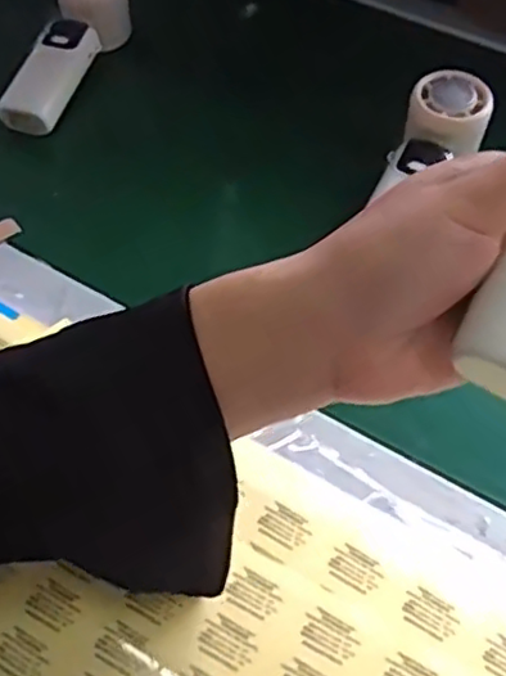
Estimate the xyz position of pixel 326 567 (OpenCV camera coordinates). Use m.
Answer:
(0.033, 0.102, 0.346)

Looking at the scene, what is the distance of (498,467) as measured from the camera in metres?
0.432

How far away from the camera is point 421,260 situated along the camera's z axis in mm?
223

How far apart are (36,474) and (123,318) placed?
60 mm

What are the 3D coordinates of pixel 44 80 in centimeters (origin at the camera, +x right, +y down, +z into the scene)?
(-15.9, -19.7, 57.3)

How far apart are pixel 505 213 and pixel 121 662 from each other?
236 mm

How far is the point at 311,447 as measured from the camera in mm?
413

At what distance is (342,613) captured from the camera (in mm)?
334

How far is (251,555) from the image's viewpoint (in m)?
0.350

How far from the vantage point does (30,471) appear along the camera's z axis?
10.14 inches

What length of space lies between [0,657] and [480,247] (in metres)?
0.258

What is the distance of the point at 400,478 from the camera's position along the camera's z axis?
40.6cm

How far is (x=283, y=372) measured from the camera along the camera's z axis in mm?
244

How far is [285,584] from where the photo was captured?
0.342 metres

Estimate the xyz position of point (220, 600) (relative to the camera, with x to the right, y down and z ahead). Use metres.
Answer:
(-0.014, 0.114, 0.336)

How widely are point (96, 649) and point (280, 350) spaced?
6.67 inches
